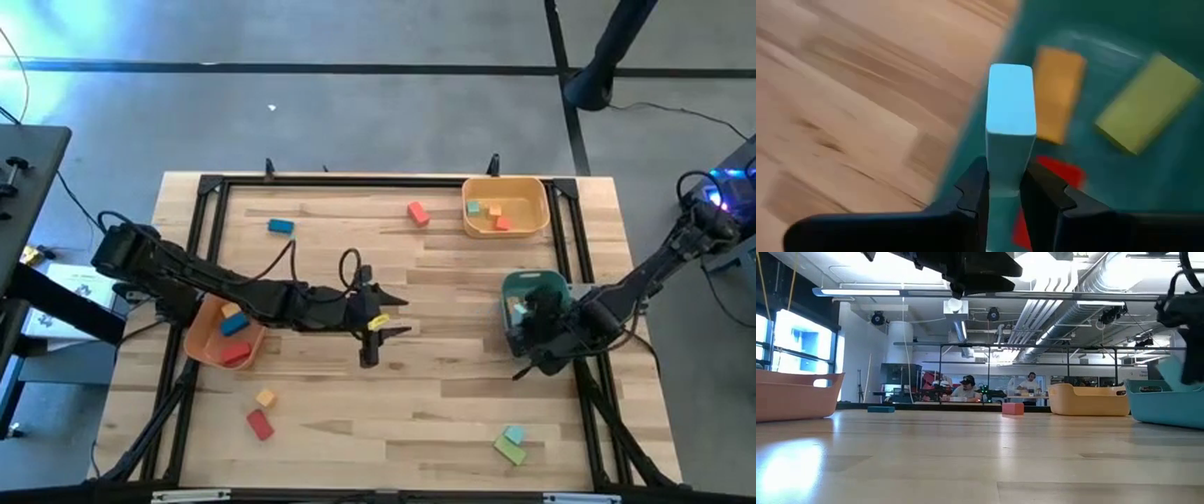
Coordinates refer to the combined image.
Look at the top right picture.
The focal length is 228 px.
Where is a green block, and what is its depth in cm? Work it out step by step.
Location: (1148, 105)
Endpoints: (1112, 142), (1181, 67)
Size in the image = sqrt((1181 - 1112)^2 + (142 - 67)^2) = 102 px
Real size: about 6.1 cm
Distance = focal length * real size / size in the image = 228 * 6.1 / 102 = 13.6 cm
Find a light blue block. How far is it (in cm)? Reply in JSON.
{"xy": [1009, 105], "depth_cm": 7.0}
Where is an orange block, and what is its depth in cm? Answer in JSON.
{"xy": [1058, 91], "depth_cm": 14.8}
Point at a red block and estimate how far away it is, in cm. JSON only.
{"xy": [1068, 172], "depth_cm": 15.0}
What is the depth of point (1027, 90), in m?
0.073
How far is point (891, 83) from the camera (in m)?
0.192
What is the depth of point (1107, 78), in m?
0.161
